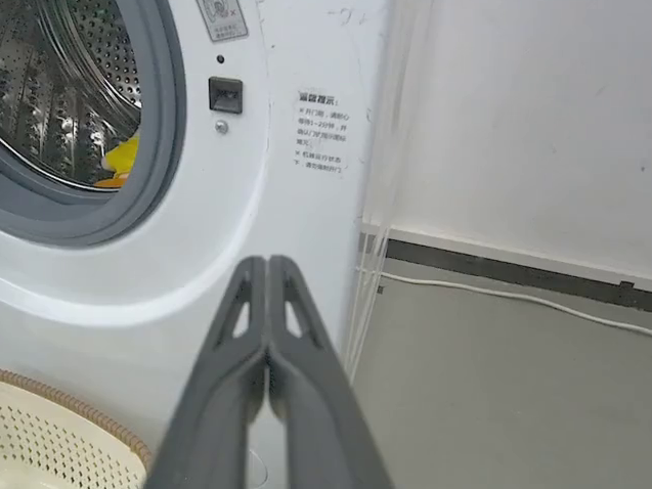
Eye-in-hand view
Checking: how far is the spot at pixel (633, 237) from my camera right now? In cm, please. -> approximately 85.3 centimeters
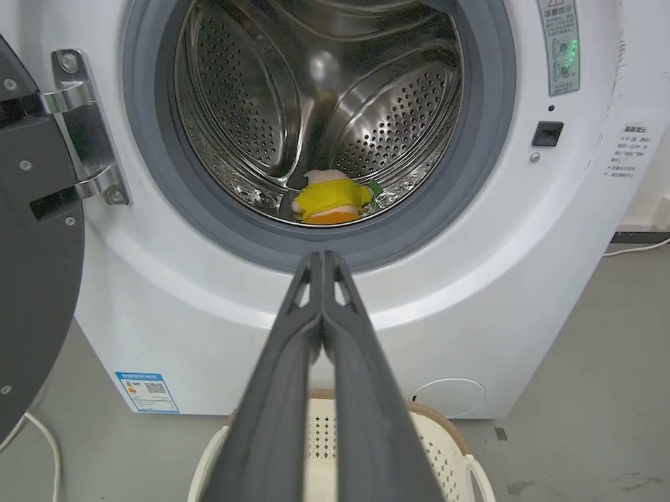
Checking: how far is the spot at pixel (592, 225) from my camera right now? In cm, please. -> approximately 33.2 centimeters
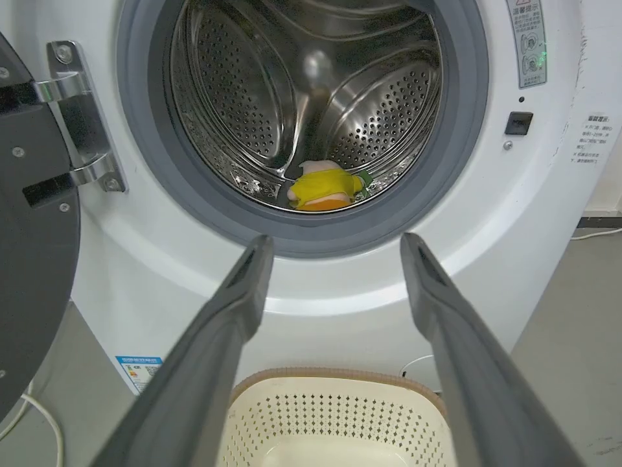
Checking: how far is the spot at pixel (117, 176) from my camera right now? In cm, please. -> approximately 34.2 centimeters
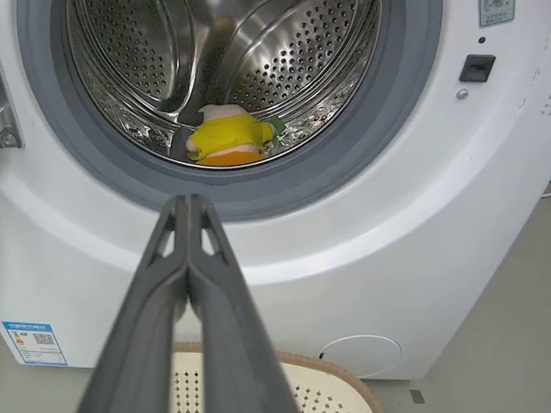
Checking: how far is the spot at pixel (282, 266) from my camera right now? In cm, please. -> approximately 44.6 centimeters
